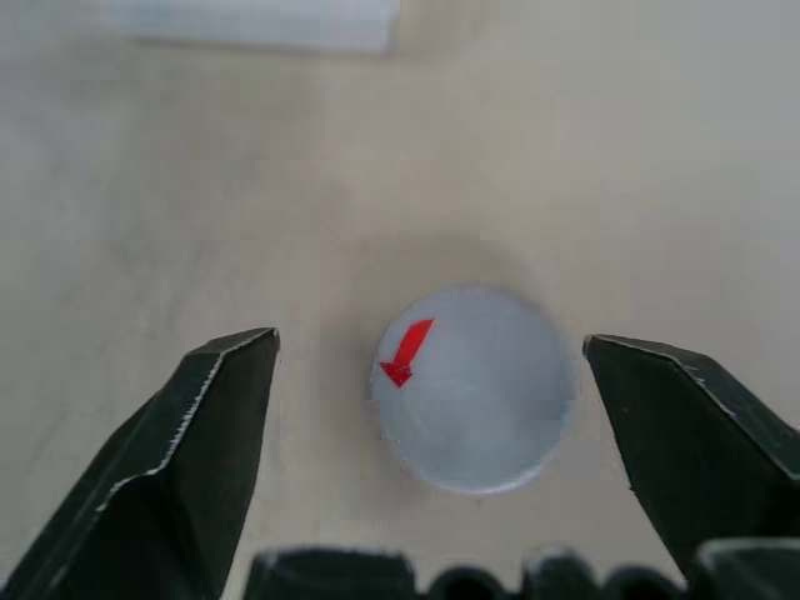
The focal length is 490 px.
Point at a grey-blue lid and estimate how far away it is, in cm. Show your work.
Pixel: (476, 388)
Endpoints: (445, 489), (495, 289)
Span in the image = sqrt((495 - 445)^2 + (489 - 289)^2) = 206 px
Physical span: about 5.0 cm
Distance = focal length * physical span / span in the image = 490 * 5.0 / 206 = 11.9 cm
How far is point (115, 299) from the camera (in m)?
0.146
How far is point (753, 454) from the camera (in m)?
0.060
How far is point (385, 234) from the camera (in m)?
0.148
